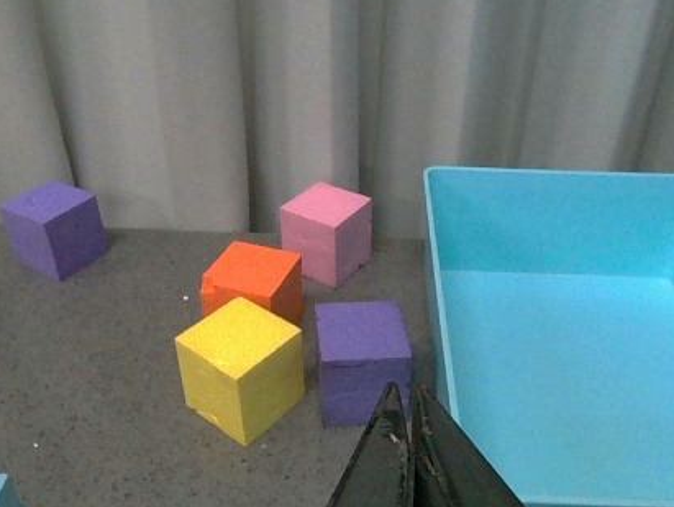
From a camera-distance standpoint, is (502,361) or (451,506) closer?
(451,506)

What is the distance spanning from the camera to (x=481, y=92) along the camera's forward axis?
0.596m

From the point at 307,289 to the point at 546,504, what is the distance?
13.17 inches

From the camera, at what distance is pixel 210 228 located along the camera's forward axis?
2.156ft

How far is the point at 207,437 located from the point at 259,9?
0.366 m

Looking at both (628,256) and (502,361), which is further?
(628,256)

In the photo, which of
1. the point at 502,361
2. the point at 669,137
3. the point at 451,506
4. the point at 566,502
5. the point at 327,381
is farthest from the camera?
the point at 669,137

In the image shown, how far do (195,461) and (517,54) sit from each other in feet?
1.478

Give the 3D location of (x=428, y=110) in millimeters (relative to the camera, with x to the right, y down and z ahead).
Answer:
(86, -135, 617)

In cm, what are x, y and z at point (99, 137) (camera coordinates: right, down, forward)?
(-22.9, -11.2, 62.7)

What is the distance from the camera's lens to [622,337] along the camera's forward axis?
0.517 m

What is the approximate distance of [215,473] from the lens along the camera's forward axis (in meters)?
0.404

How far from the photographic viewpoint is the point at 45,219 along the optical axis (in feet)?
1.811

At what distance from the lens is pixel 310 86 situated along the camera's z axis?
57.8 cm

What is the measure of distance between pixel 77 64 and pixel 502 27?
384 mm

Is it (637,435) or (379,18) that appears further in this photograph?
(379,18)

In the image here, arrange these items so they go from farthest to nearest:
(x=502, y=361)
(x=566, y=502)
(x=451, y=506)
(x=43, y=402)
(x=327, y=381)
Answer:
(x=502, y=361) → (x=43, y=402) → (x=327, y=381) → (x=566, y=502) → (x=451, y=506)

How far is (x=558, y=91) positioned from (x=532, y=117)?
3.6 centimetres

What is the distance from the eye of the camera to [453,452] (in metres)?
0.082

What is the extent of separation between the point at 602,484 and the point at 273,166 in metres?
0.409

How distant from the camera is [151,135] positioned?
609 millimetres

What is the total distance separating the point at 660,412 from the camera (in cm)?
44.8

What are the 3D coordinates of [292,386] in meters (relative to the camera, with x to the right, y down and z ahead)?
(-0.030, 0.089, 0.440)
